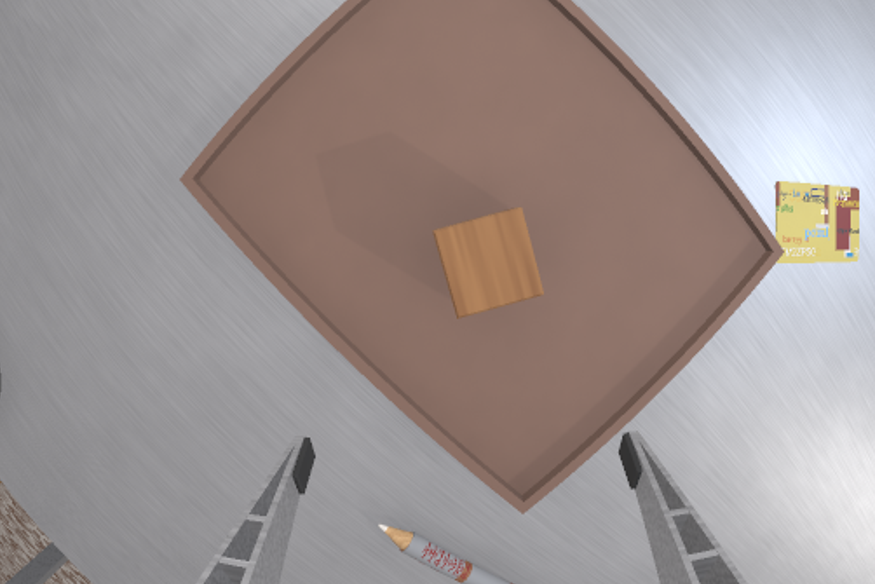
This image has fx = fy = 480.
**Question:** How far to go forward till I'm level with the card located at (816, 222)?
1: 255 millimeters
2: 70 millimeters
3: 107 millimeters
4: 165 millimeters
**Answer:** 4

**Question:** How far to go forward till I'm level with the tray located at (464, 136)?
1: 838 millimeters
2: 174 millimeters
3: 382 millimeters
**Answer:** 2

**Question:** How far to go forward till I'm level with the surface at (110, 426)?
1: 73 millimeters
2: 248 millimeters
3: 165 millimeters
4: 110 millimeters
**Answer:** 4

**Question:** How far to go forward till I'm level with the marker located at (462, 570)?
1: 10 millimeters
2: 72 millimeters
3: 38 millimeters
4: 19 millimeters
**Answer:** 2

